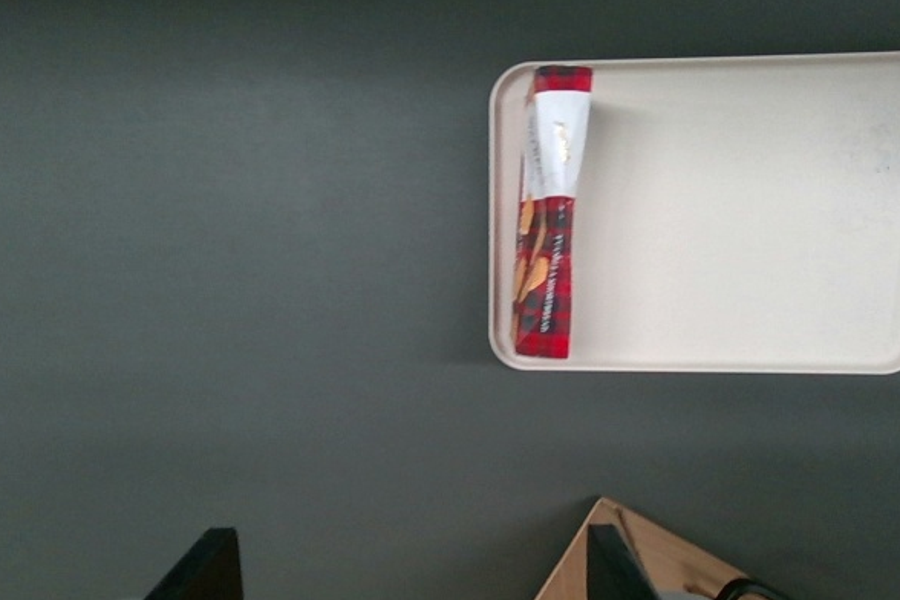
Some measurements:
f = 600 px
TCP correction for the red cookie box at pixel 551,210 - right: 8.6 cm and up: 10.2 cm
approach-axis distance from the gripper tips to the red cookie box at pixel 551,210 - 29.3 cm
